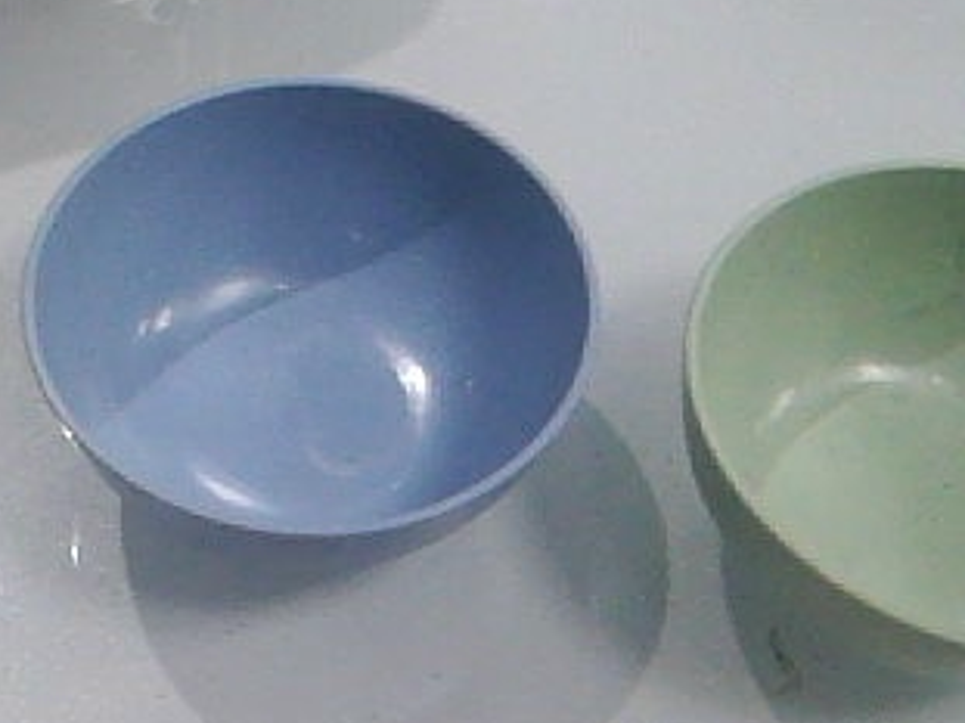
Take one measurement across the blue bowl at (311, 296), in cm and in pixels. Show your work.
True size: about 13.1 cm
Opposite edges: (26, 310), (591, 310)
Size in the image = 591 - 26 = 565 px
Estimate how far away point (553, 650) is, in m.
0.367
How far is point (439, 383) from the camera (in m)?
0.404
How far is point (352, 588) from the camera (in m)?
0.377
